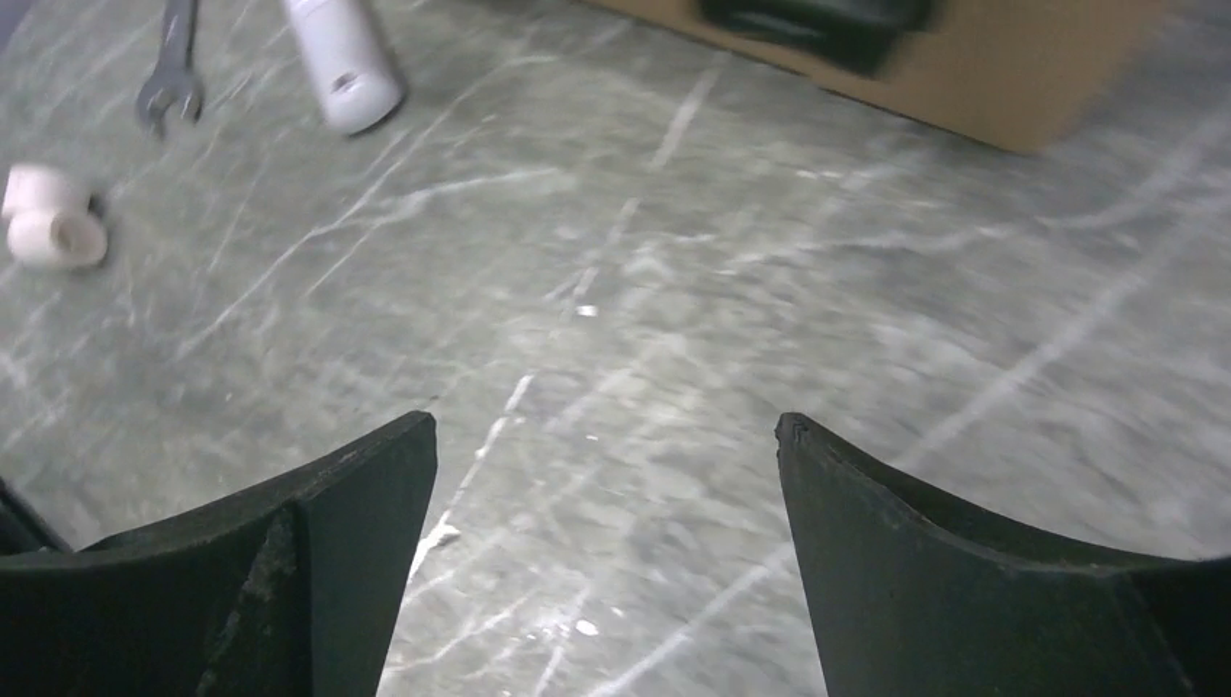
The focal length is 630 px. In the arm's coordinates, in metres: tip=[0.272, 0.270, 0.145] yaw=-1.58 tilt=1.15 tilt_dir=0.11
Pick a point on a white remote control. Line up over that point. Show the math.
White remote control: at (356, 86)
Spot straight below the gripper: (695, 467)
Gap right in the image ≈ -0.178 m
Gap up in the image ≈ 0.206 m
Image right, in the arm's axes = (cos(yaw), sin(yaw)) = (cos(-1.58), sin(-1.58)) = (-0.009, -1.000)
Image up, in the arm's axes = (-sin(yaw), cos(yaw)) = (1.000, -0.009)
Move = gap right * image right + gap up * image up = -0.178 * (-0.009, -1.000) + 0.206 * (1.000, -0.009) = (0.208, 0.176) m
Goal = tip + move = (0.272, 0.270) + (0.208, 0.176) = (0.480, 0.446) m
Length of the move = sqrt(0.208^2 + 0.176^2) = 0.272 m
Lined up already (within 0.02 m)? 0.272 >= 0.02, so no
